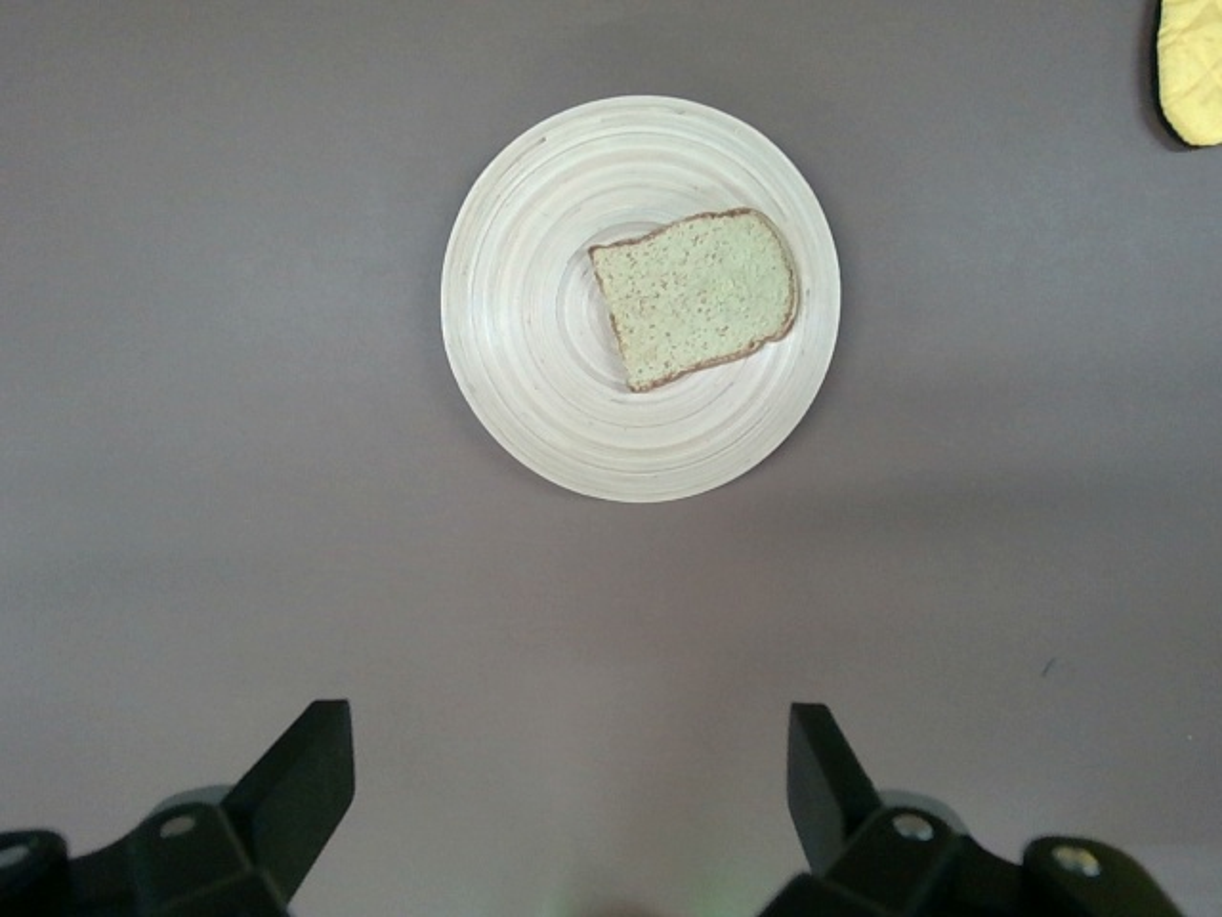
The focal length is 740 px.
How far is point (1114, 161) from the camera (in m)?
0.559
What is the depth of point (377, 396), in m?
0.628
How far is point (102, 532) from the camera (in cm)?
66.2
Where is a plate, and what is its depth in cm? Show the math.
Pixel: (608, 170)
Opposite edges: (640, 96), (640, 501)
Size in the image = 501 - 96 = 405 px
Actual size ≈ 30.7 cm
Depth = focal length · actual size / size in the image = 740 · 30.7 / 405 = 56.1 cm
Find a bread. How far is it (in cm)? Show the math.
Pixel: (697, 291)
Opposite edges: (612, 321), (790, 265)
Size in the image = √((790 - 612)² + (321 - 265)²) = 187 px
Actual size ≈ 14.1 cm
Depth = focal length · actual size / size in the image = 740 · 14.1 / 187 = 55.8 cm
